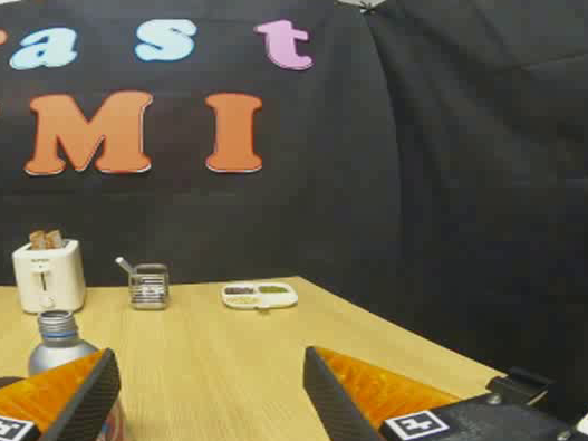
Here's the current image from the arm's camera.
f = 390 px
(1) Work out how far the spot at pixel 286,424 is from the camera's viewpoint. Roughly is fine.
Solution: 25 cm
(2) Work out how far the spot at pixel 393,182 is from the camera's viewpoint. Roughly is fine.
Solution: 103 cm
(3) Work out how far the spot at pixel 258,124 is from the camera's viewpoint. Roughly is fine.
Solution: 95 cm
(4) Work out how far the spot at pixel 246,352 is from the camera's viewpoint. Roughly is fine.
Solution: 43 cm
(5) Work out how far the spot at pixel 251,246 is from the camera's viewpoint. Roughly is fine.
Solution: 95 cm
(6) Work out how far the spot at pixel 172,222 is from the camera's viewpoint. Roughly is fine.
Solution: 90 cm
